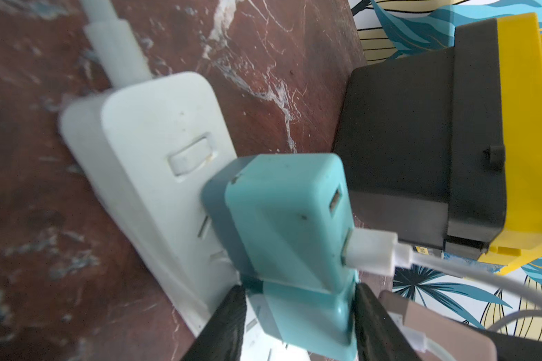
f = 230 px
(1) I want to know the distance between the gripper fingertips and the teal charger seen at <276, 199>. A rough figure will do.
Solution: around 49 millimeters
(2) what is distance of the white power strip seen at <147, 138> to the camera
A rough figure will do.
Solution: around 68 millimeters
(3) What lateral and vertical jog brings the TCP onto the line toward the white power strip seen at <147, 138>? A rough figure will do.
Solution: 44 millimeters to the left and 63 millimeters up
